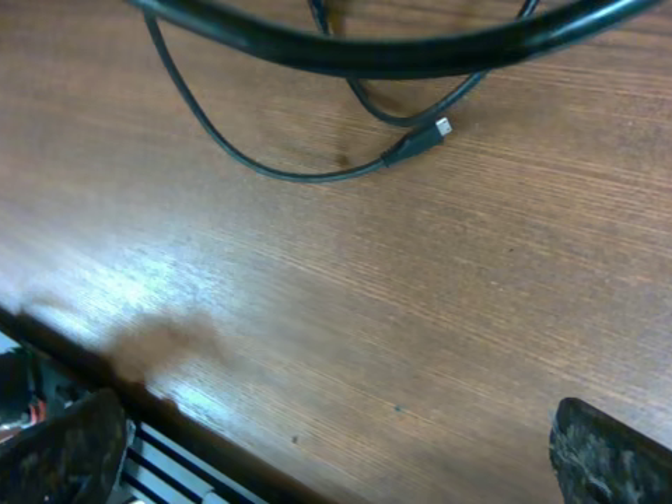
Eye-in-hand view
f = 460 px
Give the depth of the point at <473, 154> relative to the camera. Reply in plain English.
Measured from the camera, the point at <473, 154> is 268 millimetres away.
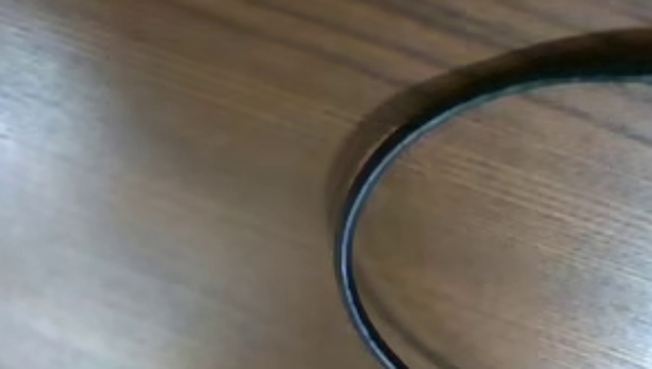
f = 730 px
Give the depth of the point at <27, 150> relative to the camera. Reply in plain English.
Measured from the camera, the point at <27, 150> is 262 millimetres away.
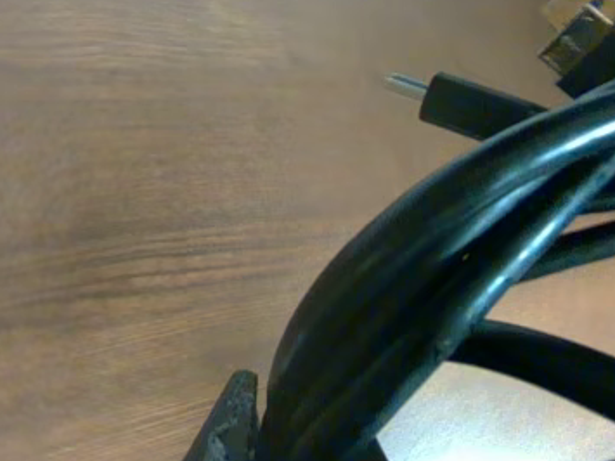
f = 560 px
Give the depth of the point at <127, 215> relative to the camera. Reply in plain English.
Measured from the camera, the point at <127, 215> is 348 millimetres away.
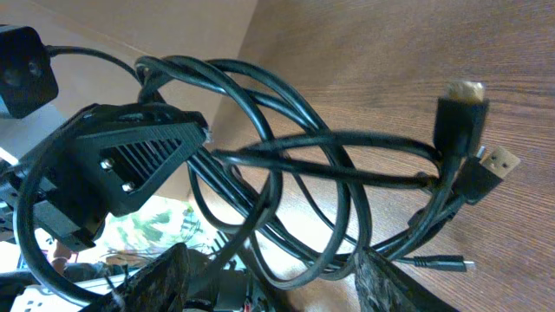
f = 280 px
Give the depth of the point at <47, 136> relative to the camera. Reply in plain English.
Measured from the camera, the point at <47, 136> is 183 millimetres away.
